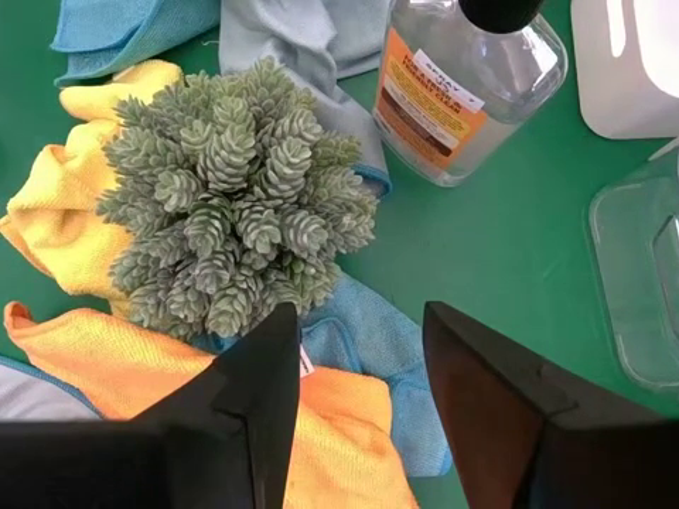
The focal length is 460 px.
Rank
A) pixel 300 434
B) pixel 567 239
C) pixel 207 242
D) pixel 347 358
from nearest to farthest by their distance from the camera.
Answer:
pixel 207 242, pixel 300 434, pixel 347 358, pixel 567 239

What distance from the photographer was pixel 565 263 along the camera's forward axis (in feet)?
1.099

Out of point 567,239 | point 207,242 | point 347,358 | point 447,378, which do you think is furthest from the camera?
point 567,239

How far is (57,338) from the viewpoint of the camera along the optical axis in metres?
0.225

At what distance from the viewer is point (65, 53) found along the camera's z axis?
353mm

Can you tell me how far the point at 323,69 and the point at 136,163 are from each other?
156 mm

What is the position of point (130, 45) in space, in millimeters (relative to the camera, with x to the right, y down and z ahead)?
(-150, -149, 319)

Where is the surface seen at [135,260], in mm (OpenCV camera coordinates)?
(-99, 3, 217)

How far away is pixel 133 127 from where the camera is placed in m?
0.209

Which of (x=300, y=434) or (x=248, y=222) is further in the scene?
(x=300, y=434)

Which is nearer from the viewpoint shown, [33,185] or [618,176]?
[33,185]

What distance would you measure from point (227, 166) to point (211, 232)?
0.098 ft

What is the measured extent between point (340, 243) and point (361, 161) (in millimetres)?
102

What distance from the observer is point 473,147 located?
0.836 ft

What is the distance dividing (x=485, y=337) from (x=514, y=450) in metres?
0.022

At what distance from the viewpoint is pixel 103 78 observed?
0.347 metres

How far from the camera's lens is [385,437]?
0.267 metres

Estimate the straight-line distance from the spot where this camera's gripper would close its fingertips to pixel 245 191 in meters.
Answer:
0.121

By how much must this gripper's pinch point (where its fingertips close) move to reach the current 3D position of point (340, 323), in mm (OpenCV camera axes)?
(-5, 25, 183)

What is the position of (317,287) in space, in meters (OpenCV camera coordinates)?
(-0.011, 0.016, 0.227)

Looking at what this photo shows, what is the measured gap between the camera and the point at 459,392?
0.085 meters

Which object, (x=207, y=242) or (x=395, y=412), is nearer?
(x=207, y=242)

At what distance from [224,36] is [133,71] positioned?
7.3 centimetres

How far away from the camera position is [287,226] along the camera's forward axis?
0.686 feet

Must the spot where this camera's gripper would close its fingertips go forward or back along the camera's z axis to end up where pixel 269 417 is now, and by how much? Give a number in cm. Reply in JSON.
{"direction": "back", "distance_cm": 3.9}

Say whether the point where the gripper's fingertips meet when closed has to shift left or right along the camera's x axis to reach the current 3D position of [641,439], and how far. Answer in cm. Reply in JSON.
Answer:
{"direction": "right", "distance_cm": 2.4}

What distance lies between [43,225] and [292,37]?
0.201 m
